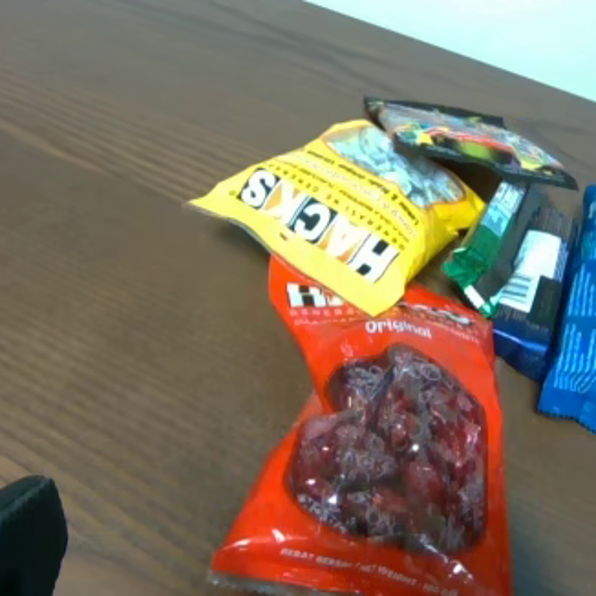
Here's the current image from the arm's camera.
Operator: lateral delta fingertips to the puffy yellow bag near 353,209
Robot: Right: 11 mm
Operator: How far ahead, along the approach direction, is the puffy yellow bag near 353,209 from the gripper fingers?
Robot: 208 mm
